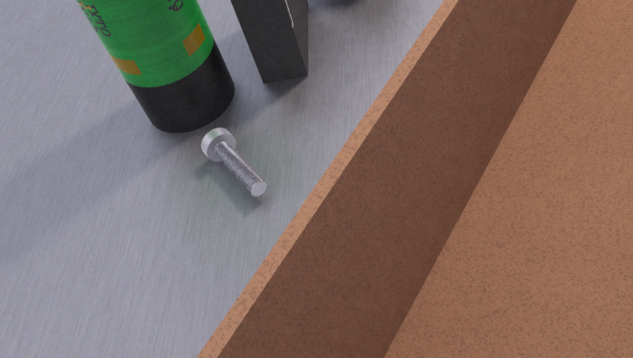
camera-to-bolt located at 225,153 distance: 0.364 meters.
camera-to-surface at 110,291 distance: 0.338 meters.
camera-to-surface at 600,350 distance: 0.259 meters.
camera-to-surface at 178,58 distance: 0.363 meters.
